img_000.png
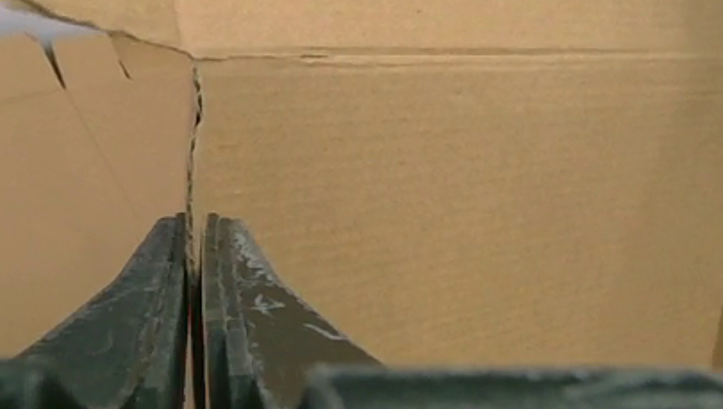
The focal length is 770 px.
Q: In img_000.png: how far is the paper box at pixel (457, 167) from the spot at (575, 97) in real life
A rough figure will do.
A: 5 cm
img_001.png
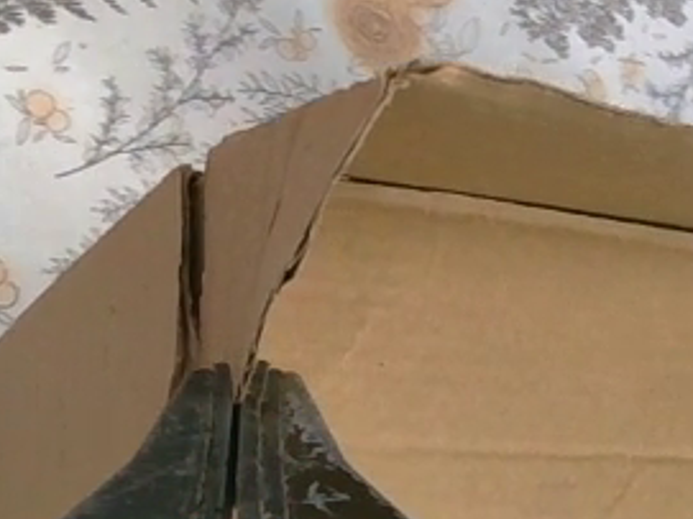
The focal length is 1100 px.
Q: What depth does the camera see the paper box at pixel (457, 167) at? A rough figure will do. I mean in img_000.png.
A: 21 cm
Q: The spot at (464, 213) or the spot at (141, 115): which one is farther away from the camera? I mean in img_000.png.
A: The spot at (141, 115)
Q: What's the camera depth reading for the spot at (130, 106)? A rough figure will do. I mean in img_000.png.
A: 60 cm
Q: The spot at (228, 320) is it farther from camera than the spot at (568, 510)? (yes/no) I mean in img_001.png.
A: No
